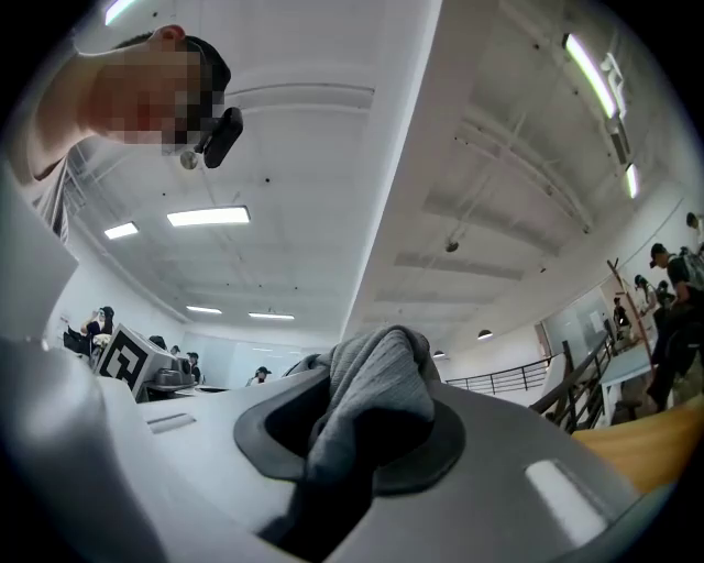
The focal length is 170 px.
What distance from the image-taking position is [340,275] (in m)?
4.02

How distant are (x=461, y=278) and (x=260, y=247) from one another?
197.07 inches

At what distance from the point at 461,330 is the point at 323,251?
638.7cm

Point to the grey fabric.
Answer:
[380, 368]

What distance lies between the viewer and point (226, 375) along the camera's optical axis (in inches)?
156.00

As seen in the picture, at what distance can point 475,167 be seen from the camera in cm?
169.4

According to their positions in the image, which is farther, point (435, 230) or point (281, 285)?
point (281, 285)

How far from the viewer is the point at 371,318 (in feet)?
18.57

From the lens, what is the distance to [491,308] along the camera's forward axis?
16.215 feet

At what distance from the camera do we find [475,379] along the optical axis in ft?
16.09

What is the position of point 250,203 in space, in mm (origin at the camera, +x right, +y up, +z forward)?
(-1627, 1301, 2270)

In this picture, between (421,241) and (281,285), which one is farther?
(281,285)

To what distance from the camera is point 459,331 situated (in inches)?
243.25

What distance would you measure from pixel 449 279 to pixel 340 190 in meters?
3.58

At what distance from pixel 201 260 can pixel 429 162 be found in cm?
484.2

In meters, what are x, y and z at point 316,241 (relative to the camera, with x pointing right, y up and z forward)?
(-0.678, 0.833, 3.073)

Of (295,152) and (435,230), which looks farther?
(435,230)

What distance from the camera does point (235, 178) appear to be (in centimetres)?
187.1
